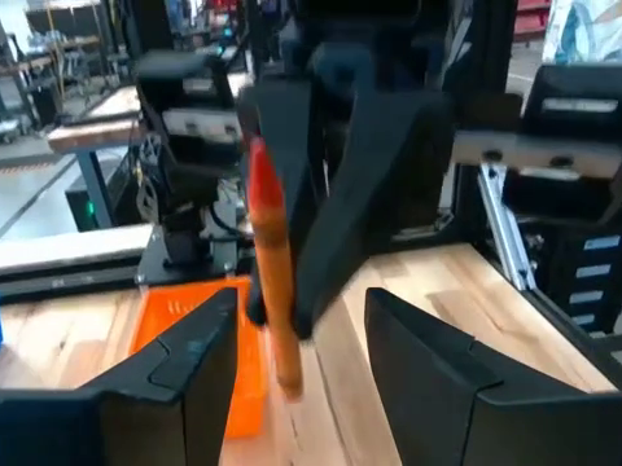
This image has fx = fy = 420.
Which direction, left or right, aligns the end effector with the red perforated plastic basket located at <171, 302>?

Hmm, left.

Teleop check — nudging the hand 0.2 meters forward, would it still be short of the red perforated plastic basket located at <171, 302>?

Yes.

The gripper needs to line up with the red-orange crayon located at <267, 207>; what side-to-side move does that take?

Close to 0.010 meters left.

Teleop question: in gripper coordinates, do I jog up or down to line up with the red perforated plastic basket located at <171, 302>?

It's down in the gripper's frame.

